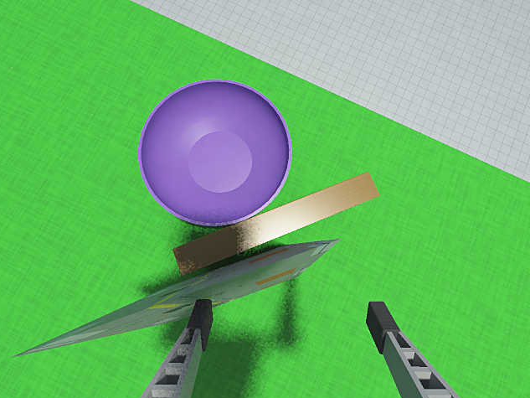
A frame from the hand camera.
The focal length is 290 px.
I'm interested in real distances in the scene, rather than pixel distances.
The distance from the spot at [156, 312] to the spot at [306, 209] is 14 cm.
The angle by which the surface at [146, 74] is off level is 0°.
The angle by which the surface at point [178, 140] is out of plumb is 62°.
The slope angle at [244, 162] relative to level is 0°.
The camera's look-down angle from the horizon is 80°.
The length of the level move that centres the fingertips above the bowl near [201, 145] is 14 cm.
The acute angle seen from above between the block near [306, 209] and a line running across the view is 22°.
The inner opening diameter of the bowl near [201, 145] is 15 cm.
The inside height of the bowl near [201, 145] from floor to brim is 4 cm.
